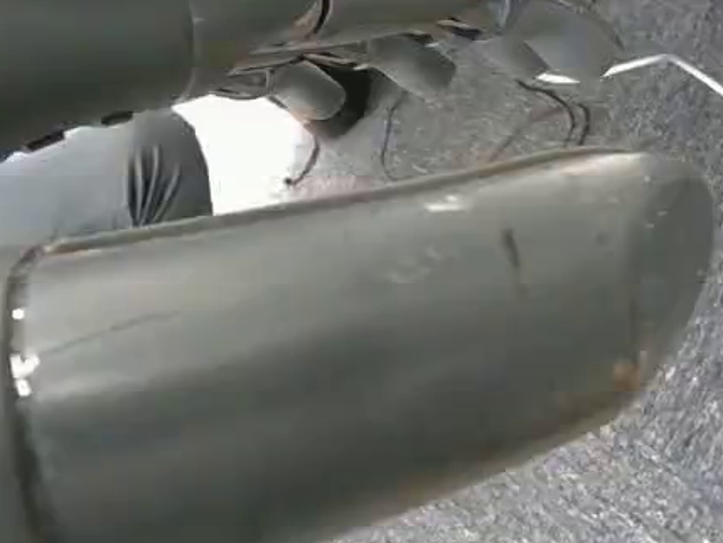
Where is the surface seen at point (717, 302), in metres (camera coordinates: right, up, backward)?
(0.341, -0.030, -0.666)

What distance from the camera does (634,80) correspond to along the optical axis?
856mm

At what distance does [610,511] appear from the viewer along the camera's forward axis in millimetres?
672

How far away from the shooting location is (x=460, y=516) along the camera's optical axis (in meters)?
0.804

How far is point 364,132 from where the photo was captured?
1319 millimetres

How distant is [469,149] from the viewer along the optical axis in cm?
105.3

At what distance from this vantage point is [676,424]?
2.143 feet

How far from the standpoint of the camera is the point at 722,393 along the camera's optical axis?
0.630m

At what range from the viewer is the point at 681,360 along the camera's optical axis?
67.4 cm

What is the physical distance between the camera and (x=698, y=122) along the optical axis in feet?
2.487

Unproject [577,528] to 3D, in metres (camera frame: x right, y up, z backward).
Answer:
(0.209, -0.247, -0.691)
